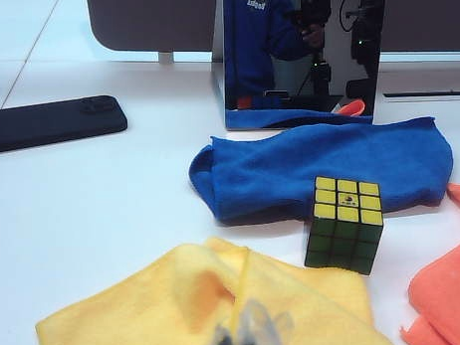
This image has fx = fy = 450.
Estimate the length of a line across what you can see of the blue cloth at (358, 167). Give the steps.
Physical size ≈ 29.2 cm
Opposite edges: (192, 182), (452, 159)
Apparent size = √((452 - 192)² + (182 - 159)²) = 261 px
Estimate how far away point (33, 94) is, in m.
0.583
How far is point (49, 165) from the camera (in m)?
0.468
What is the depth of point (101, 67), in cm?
66.9
